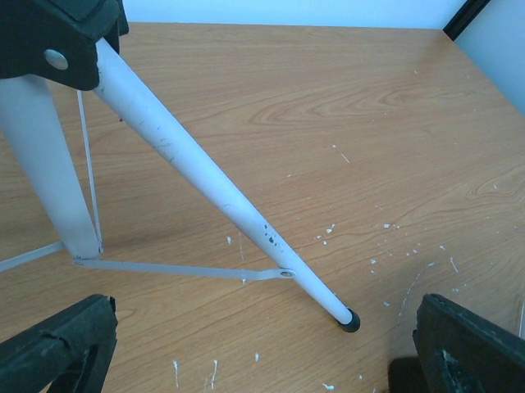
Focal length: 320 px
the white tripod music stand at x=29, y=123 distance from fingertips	10.3 cm
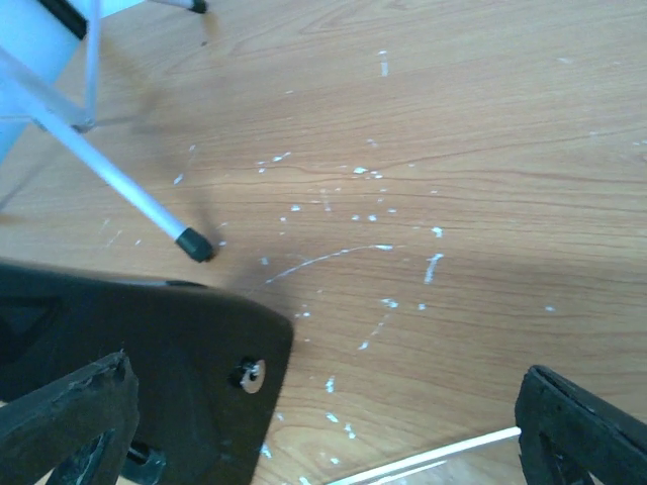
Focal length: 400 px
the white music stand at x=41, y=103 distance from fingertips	31.4 cm
